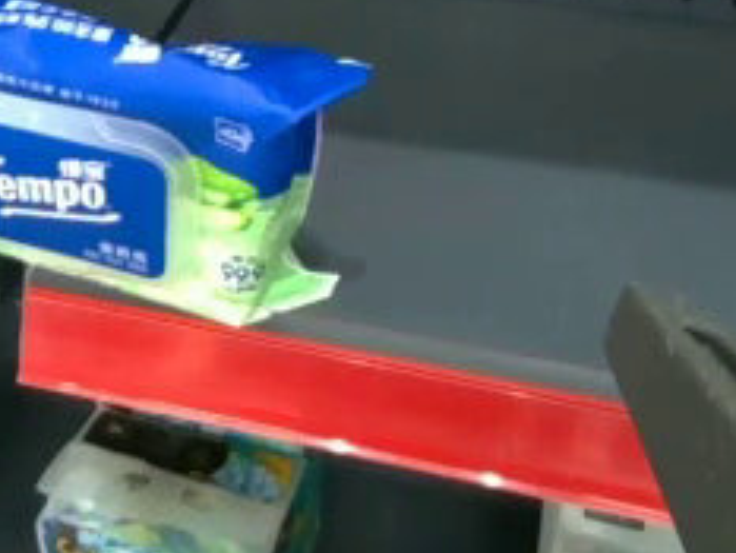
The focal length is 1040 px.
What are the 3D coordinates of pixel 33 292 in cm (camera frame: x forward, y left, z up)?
(41.5, 13.8, -0.6)

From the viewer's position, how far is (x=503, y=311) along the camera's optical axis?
0.418m

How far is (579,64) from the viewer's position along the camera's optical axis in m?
0.564

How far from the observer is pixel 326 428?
40.4 centimetres

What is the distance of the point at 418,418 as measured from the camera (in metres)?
0.396

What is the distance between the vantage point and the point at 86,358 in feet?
1.371

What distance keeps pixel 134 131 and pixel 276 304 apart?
0.296ft

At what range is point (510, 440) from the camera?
0.392 m

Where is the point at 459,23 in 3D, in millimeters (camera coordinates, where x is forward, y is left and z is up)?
(588, -44, 133)

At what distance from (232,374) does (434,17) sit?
10.64 inches

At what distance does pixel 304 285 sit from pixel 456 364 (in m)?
0.067

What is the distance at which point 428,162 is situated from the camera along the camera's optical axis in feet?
1.606

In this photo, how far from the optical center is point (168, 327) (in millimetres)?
406

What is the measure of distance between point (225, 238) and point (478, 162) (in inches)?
6.11

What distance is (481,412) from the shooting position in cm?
39.1

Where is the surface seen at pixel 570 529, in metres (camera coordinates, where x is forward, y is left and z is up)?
(0.707, -0.126, -0.164)

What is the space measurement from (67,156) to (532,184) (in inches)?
8.24
